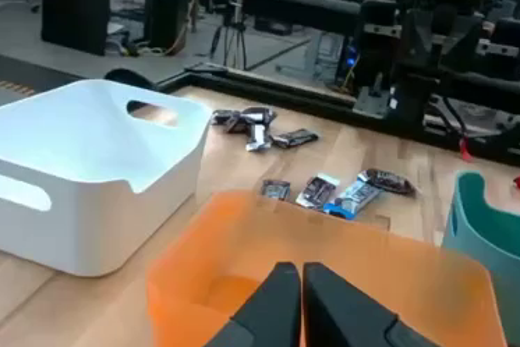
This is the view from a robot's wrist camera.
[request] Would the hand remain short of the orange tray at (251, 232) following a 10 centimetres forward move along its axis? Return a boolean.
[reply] True
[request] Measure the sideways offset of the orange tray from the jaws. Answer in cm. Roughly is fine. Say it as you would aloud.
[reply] Left two centimetres
